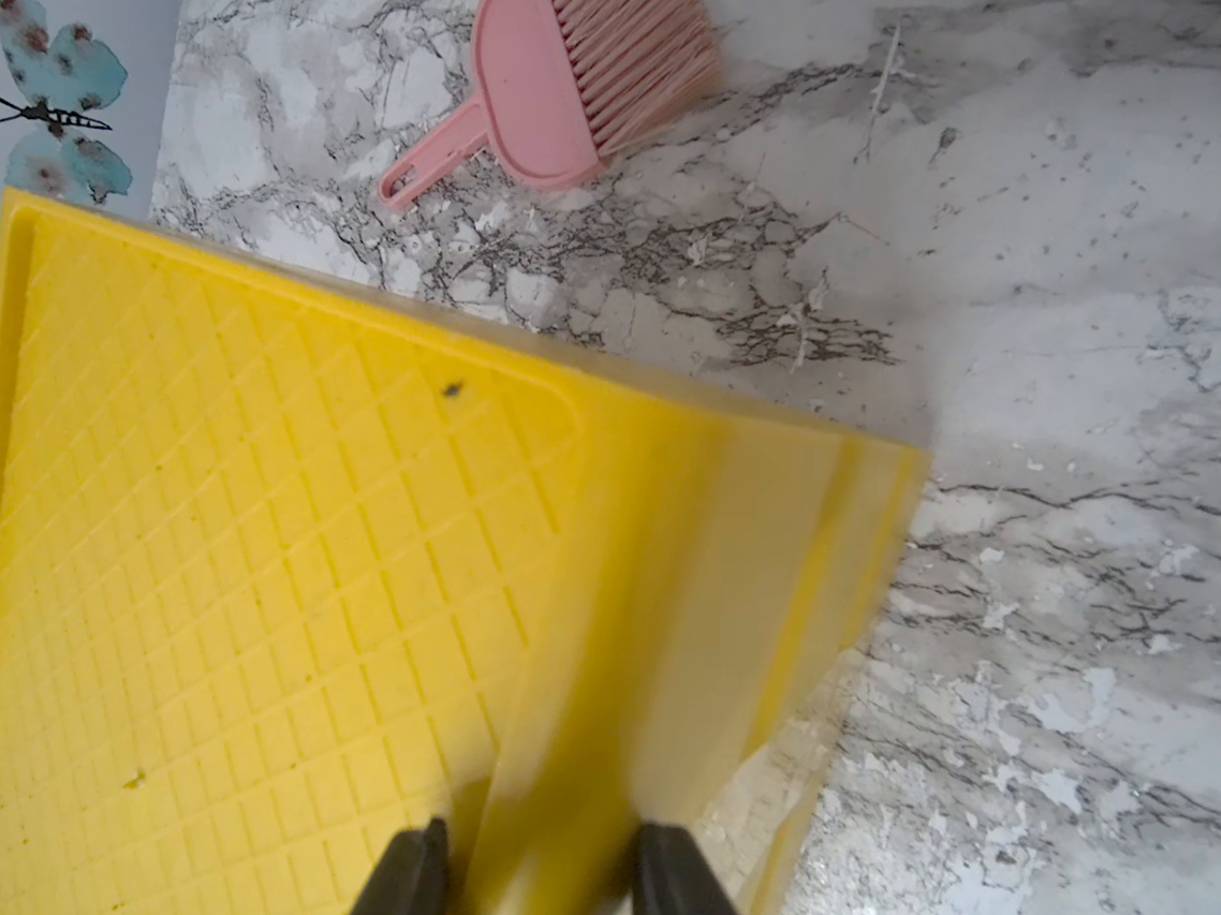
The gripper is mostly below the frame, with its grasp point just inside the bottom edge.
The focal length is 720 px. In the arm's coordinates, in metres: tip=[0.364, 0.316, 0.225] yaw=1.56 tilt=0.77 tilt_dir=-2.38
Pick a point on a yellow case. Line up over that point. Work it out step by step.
Yellow case: pixel (383, 562)
Spot straight below the gripper: (526, 877)
Error right in the picture ≈ -0.019 m
Error up in the picture ≈ 0.038 m
Picture right, in the arm's axes = (cos(yaw), sin(yaw)) = (cos(1.56), sin(1.56)) = (0.011, 1.000)
Picture up, in the arm's axes = (-sin(yaw), cos(yaw)) = (-1.000, 0.011)
Move = error right * picture right + error up * picture up = -0.019 * (0.011, 1.000) + 0.038 * (-1.000, 0.011) = (-0.038, -0.019) m
Target = tip + move = (0.364, 0.316) + (-0.038, -0.019) = (0.326, 0.297) m
Distance to move = sqrt((-0.038)^2 + (-0.019)^2) = 0.042 m
Already lined up (within 0.02 m)? 0.042 >= 0.02, so no
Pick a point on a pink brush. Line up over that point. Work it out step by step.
Pink brush: pixel (591, 30)
Spot straight below the gripper: (526, 877)
Error right in the picture ≈ -0.101 m, ignoring height (the point only appears right of the landing spot because of the viewpoint)
Error up in the picture ≈ 0.251 m
Picture right, in the arm's axes = (cos(yaw), sin(yaw)) = (cos(1.56), sin(1.56)) = (0.011, 1.000)
Picture up, in the arm's axes = (-sin(yaw), cos(yaw)) = (-1.000, 0.011)
Move = error right * picture right + error up * picture up = -0.101 * (0.011, 1.000) + 0.251 * (-1.000, 0.011) = (-0.252, -0.098) m
Target = tip + move = (0.364, 0.316) + (-0.252, -0.098) = (0.112, 0.218) m
Distance to move = sqrt((-0.252)^2 + (-0.098)^2) = 0.270 m
Already lined up (within 0.02 m)? 0.270 >= 0.02, so no
